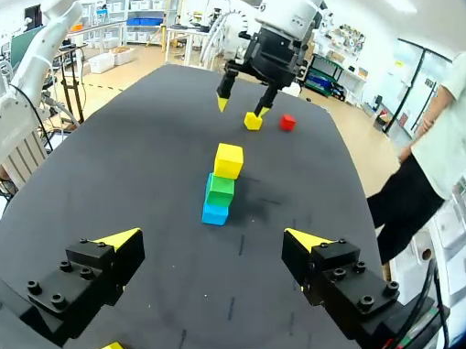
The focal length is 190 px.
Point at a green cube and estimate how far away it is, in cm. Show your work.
Location: (219, 188)
Edges: (217, 205), (222, 178)
Size in pixels = sqrt((222 - 217)^2 + (205 - 178)^2) = 27 px
Actual size: about 3.5 cm
Depth = focal length * actual size / size in pixels = 190 * 3.5 / 27 = 24.6 cm
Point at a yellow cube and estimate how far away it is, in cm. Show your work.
Location: (229, 156)
Edges: (226, 177), (232, 145)
Size in pixels = sqrt((232 - 226)^2 + (177 - 145)^2) = 33 px
Actual size: about 4.0 cm
Depth = focal length * actual size / size in pixels = 190 * 4.0 / 33 = 23.0 cm
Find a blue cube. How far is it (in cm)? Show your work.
Location: (215, 215)
Edges: (203, 212), (226, 217)
Size in pixels = sqrt((226 - 203)^2 + (217 - 212)^2) = 24 px
Actual size: about 3.1 cm
Depth = focal length * actual size / size in pixels = 190 * 3.1 / 24 = 24.5 cm
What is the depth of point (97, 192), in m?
0.252
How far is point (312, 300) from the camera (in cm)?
6.3
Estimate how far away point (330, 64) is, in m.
2.984
